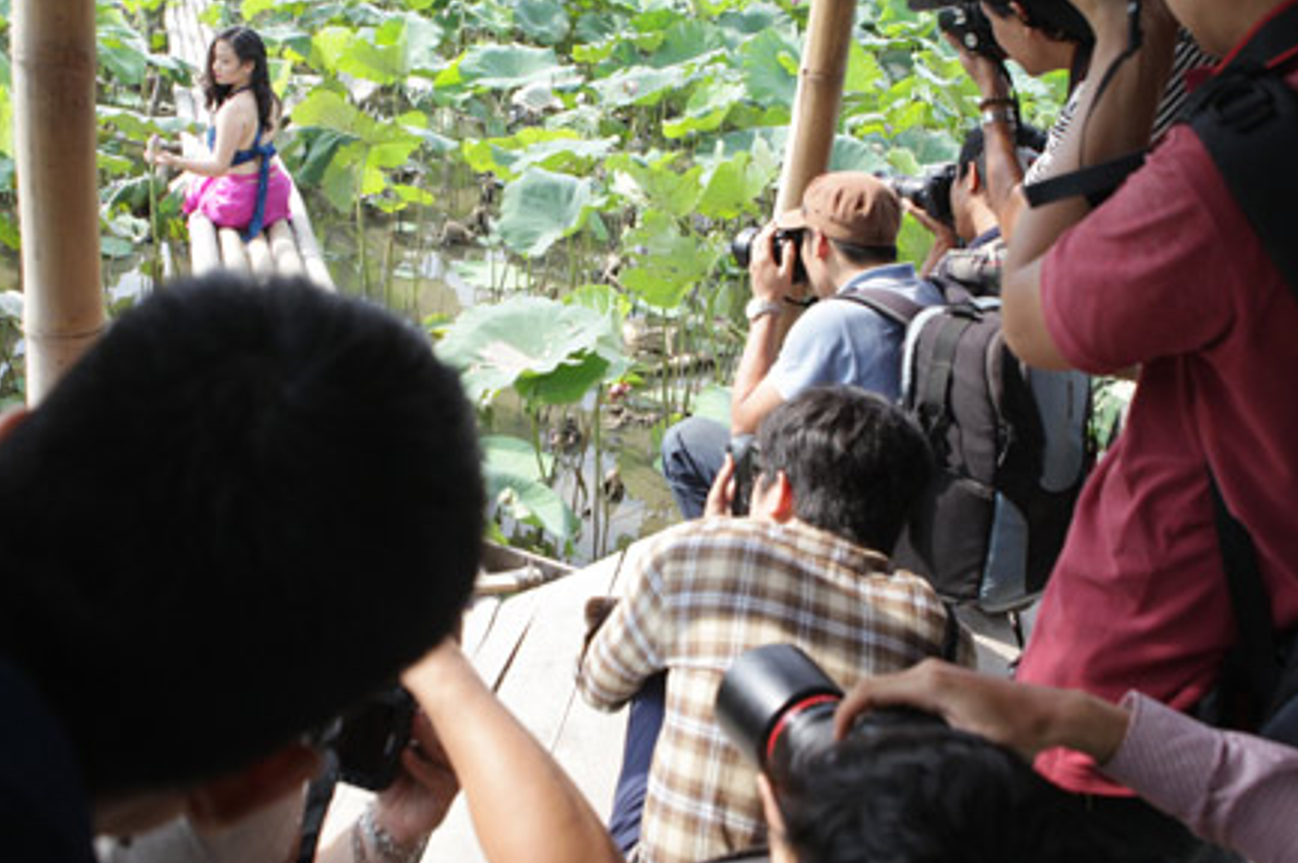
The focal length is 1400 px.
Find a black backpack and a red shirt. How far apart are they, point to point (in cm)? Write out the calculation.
Black backpack: pixel (987, 450), depth ≈ 218.3 cm
Red shirt: pixel (1260, 346), depth ≈ 122.3 cm
Gap across the image ≈ 18.9 cm
Depth gap = 218.3 − 122.3 = 96.0 cm
Straight-line distance = √(gap across the image² + depth gap²) = √(18.9² + 96.0²) = 97.8 cm
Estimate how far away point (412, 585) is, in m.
0.846
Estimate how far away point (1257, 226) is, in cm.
118.9
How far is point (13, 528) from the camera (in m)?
0.800
